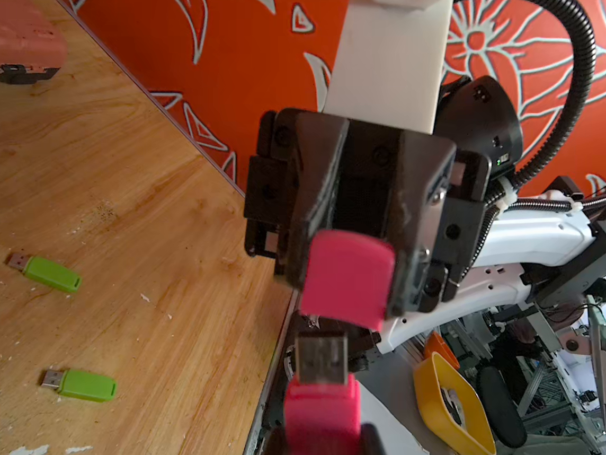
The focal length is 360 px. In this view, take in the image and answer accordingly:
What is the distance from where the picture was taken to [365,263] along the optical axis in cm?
8.5

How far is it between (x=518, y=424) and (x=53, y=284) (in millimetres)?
1837

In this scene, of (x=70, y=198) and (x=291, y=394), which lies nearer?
(x=291, y=394)

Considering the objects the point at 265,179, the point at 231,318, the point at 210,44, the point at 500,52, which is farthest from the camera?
the point at 210,44

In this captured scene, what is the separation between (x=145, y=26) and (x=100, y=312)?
1.644 ft

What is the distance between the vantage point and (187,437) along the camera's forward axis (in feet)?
1.18

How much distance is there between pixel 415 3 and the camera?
140 mm

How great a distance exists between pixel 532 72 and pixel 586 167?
0.655 feet

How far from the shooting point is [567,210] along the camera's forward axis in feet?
1.15

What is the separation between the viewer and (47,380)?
301 mm

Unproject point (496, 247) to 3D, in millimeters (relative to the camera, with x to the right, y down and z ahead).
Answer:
(182, 18, 322)

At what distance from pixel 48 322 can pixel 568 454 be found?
267.7 cm

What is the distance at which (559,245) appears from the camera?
34.2 cm

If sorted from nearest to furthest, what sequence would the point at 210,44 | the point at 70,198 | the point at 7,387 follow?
the point at 7,387 < the point at 70,198 < the point at 210,44

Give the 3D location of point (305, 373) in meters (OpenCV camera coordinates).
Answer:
(0.001, 0.031, 0.081)

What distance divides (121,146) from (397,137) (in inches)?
18.43

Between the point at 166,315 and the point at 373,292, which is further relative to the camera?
the point at 166,315

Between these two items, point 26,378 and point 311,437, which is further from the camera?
point 26,378

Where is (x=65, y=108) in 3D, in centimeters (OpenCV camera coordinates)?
(-29.6, -13.8, 47.4)

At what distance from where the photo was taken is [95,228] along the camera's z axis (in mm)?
411

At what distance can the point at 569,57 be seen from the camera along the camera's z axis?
0.55m

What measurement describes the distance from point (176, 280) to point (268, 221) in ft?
1.08

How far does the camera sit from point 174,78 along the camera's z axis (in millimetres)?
685
